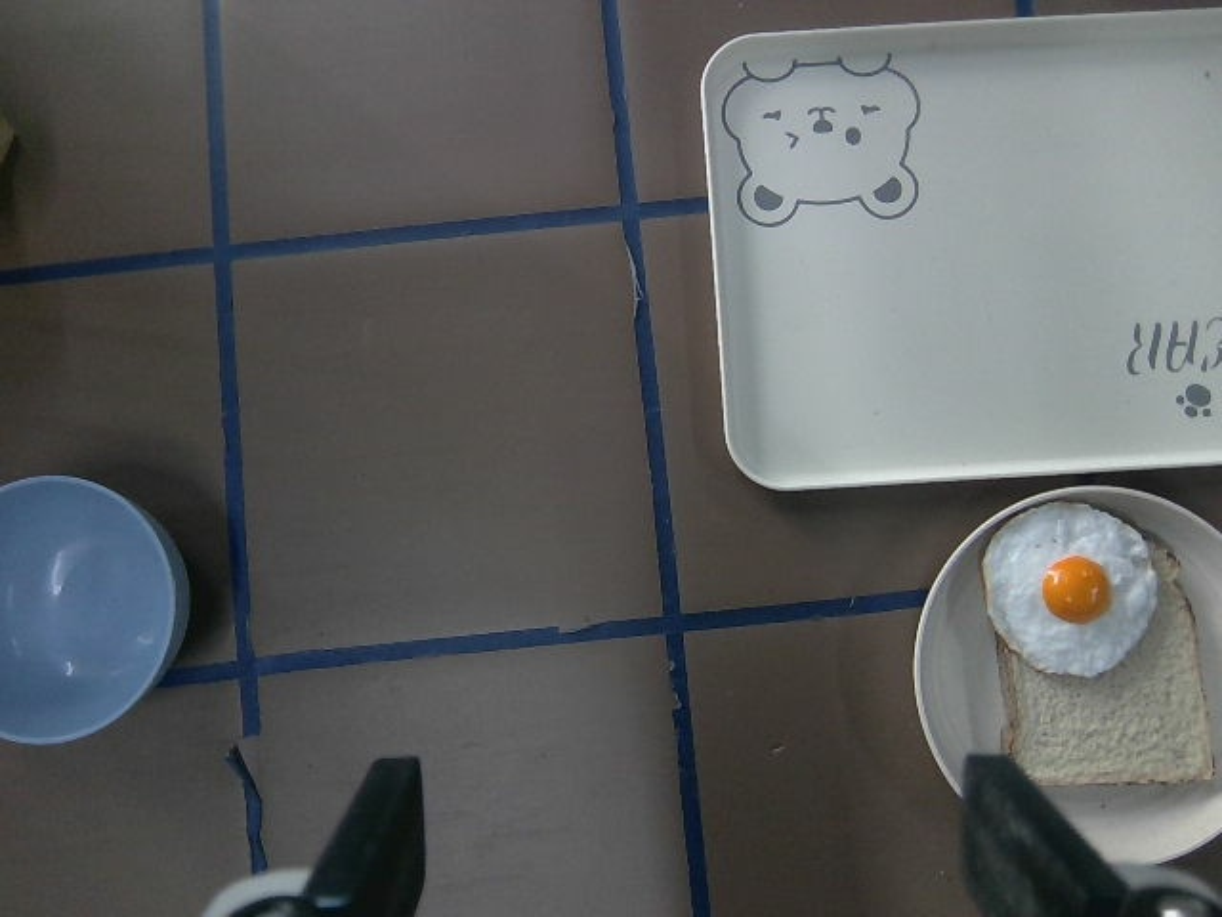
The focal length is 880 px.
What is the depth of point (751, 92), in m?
0.520
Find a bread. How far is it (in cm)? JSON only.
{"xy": [1131, 725], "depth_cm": 46.9}
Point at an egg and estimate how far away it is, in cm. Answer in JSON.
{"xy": [1072, 583], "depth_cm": 45.8}
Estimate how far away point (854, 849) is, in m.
0.483
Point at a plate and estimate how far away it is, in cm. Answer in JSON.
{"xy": [1131, 822], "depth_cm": 47.3}
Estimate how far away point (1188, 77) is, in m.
0.516
